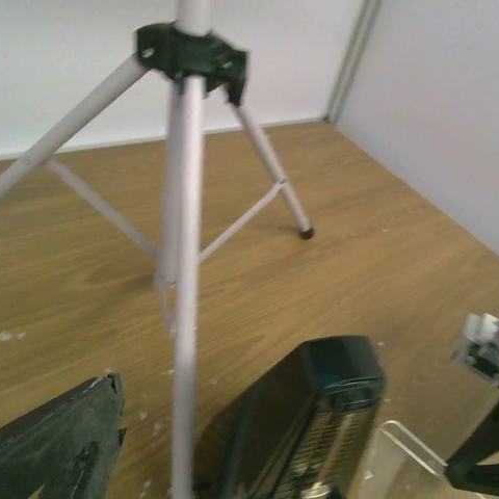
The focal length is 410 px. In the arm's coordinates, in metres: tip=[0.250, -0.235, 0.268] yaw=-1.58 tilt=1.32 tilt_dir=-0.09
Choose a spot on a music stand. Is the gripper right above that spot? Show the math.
Music stand: pixel (182, 49)
Going straight down, the gripper lands: below the image
Offset right in the image ≈ -0.077 m
Offset up in the image ≈ 0.204 m
Image right, in the arm's axes = (cos(yaw), sin(yaw)) = (cos(-1.58), sin(-1.58)) = (-0.009, -1.000)
Image up, in the arm's axes = (-sin(yaw), cos(yaw)) = (1.000, -0.009)
Move = offset right × image right + offset up × image up = -0.077 × (-0.009, -1.000) + 0.204 × (1.000, -0.009) = (0.205, 0.075) m
New position = tip + move = (0.250, -0.235) + (0.205, 0.075) = (0.455, -0.160) m
Distance to move = √(0.205² + 0.075²) = 0.218 m
Lined up (within 0.02 m)? 0.218 ≥ 0.02, so no
